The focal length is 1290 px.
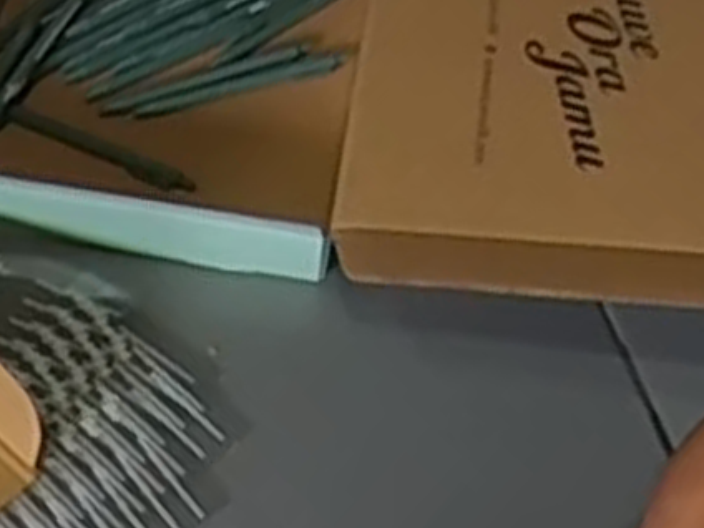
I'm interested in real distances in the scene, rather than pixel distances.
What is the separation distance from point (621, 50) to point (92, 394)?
0.369 metres

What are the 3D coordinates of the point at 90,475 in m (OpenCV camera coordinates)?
(-0.138, 0.111, 0.683)

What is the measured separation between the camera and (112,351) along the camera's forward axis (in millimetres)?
723

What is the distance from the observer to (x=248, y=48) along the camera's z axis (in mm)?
835

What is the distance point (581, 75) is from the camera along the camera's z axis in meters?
0.766

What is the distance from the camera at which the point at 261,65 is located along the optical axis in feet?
2.694

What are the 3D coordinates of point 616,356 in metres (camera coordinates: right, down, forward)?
(0.150, 0.052, 0.736)

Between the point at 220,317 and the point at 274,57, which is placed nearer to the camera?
the point at 220,317

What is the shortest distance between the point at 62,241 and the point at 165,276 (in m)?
0.065

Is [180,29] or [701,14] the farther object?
[180,29]

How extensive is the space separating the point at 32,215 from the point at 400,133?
8.57 inches

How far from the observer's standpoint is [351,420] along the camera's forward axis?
74.1cm

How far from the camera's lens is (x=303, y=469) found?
74.1cm

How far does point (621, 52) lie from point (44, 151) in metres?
0.357

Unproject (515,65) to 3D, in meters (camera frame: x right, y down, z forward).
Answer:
(0.099, -0.120, 0.775)

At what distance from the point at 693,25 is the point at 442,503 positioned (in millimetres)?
315

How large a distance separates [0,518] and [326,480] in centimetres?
18.1

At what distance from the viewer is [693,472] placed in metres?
0.483

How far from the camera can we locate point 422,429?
2.408 feet

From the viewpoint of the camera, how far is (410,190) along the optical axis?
716mm

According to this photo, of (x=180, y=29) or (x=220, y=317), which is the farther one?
(x=180, y=29)
